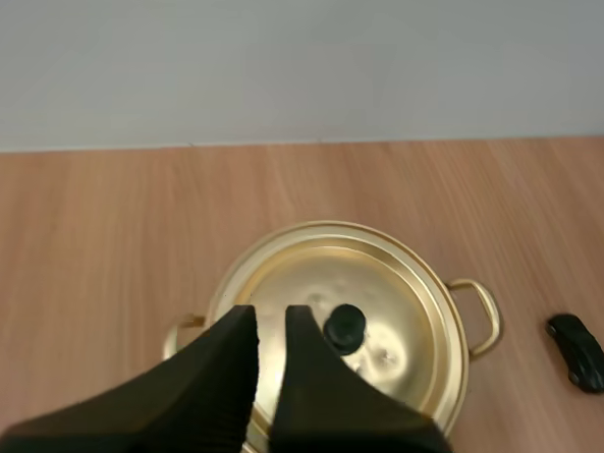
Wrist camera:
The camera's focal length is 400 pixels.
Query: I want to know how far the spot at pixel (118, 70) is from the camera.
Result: The depth is 32.6 centimeters.
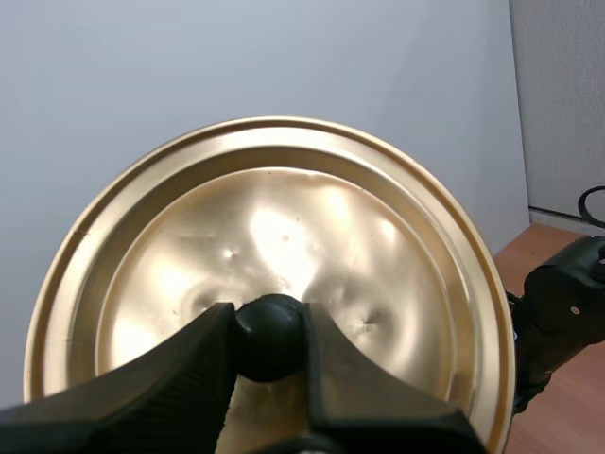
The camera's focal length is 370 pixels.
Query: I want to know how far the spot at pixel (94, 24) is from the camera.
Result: The depth is 32.5 centimeters.
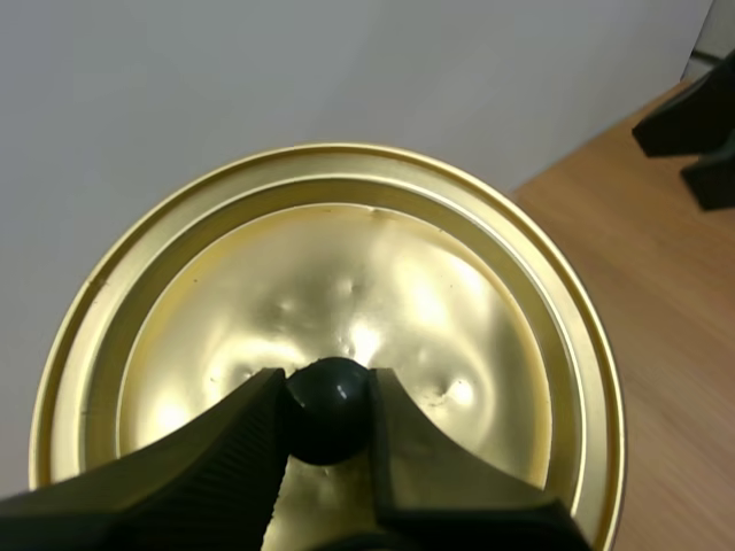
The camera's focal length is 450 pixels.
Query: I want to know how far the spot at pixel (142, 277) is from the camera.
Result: The depth is 14.3 centimeters.
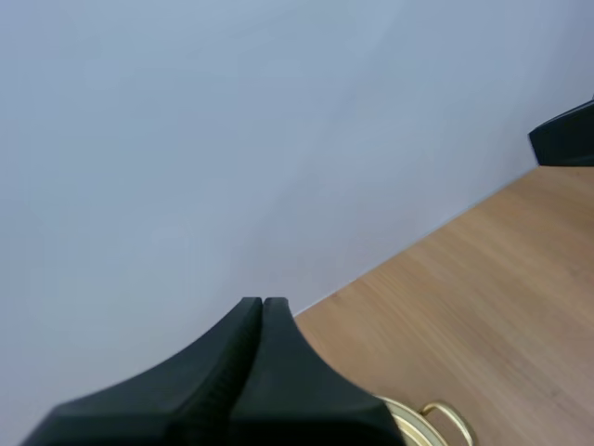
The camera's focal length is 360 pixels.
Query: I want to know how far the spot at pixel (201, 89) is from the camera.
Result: The depth is 27.5 centimeters.
